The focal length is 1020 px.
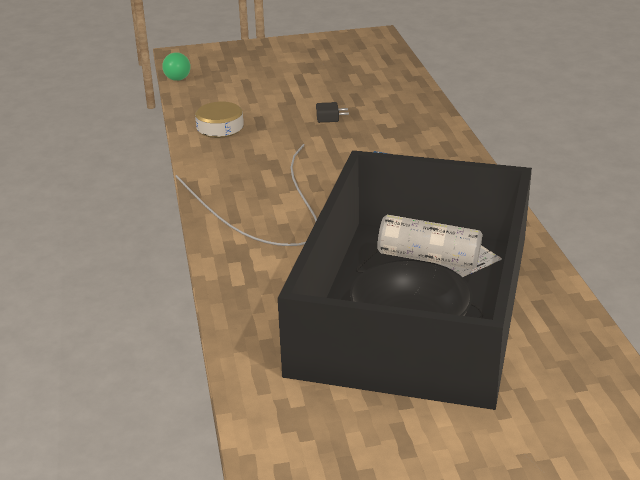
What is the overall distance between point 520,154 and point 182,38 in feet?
4.967

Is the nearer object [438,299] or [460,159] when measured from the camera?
[438,299]

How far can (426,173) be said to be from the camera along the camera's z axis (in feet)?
4.801

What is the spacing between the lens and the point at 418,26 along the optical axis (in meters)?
3.939

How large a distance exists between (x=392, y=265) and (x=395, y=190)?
163mm

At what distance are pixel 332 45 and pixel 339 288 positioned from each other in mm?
901

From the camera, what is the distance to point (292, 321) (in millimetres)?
1193

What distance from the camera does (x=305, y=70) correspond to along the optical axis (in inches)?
80.65

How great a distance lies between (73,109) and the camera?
337.4 cm

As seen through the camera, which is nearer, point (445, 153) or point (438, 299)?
point (438, 299)

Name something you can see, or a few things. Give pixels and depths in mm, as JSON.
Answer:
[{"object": "plug", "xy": [329, 112], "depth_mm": 1830}, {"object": "ball", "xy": [176, 66], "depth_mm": 1984}]

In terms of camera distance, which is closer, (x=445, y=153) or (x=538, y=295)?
(x=538, y=295)

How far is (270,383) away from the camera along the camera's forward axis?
4.053 ft

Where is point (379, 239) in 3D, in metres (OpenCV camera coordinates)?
(0.079, -0.001, 1.355)

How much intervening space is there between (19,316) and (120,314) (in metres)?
0.239

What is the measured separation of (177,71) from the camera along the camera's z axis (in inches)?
78.25

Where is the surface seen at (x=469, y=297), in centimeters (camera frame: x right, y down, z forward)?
(19.1, 7.4, 129.9)

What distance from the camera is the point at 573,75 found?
3.505 metres
